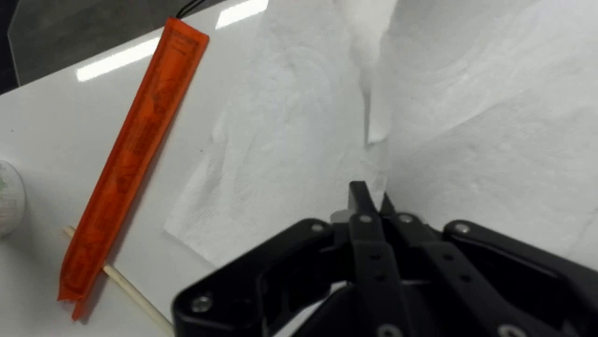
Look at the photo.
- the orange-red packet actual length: 22 cm
